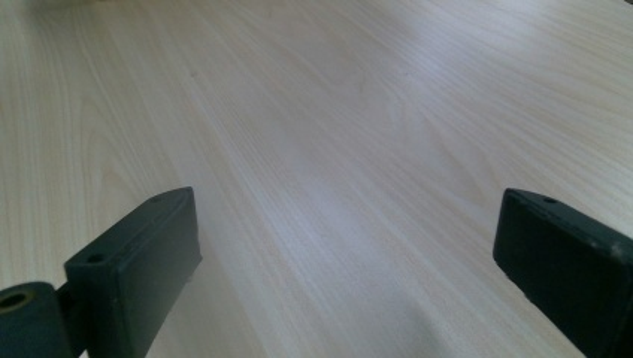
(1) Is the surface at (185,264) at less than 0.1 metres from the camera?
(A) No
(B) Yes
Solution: B
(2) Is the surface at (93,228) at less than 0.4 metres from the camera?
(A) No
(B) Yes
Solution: B
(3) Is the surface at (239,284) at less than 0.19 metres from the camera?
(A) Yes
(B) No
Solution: A
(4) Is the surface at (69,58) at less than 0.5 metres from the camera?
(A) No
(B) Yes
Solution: B
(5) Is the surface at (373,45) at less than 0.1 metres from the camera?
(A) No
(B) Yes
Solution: A
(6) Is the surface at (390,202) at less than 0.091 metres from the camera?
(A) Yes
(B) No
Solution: B
